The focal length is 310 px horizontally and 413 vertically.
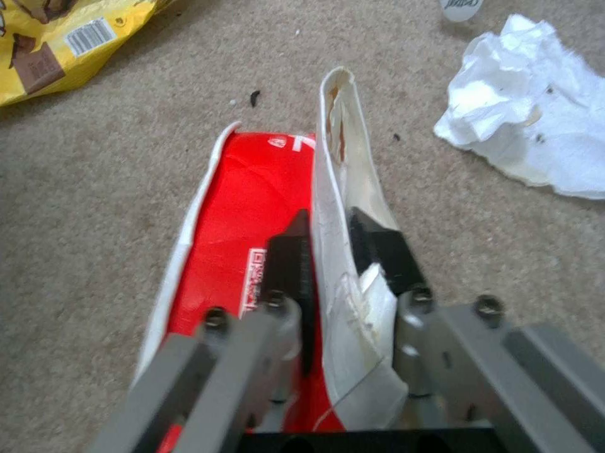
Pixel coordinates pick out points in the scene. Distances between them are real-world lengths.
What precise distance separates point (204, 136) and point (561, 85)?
23.6 centimetres

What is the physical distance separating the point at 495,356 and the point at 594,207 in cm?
16.6

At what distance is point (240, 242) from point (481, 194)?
138mm

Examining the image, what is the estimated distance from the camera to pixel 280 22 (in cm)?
26.3

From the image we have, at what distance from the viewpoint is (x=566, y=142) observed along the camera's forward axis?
173 mm

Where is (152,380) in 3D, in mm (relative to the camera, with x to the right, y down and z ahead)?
(-32, 24, 64)

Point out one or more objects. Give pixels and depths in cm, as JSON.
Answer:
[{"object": "red-and-white packet", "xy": [252, 189], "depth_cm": 16.6}]

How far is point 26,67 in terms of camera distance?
210 mm

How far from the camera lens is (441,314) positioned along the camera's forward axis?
7.6cm

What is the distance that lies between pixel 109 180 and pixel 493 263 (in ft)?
0.712

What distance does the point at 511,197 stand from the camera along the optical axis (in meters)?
0.174

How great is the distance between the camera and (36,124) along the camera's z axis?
0.201 m

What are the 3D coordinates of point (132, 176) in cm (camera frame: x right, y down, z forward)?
(-10.3, -2.3, 18.3)

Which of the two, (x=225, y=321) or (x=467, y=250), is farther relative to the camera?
(x=467, y=250)

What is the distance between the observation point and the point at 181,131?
0.659ft

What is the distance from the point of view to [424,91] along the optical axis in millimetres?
219

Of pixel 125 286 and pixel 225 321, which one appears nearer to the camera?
pixel 225 321
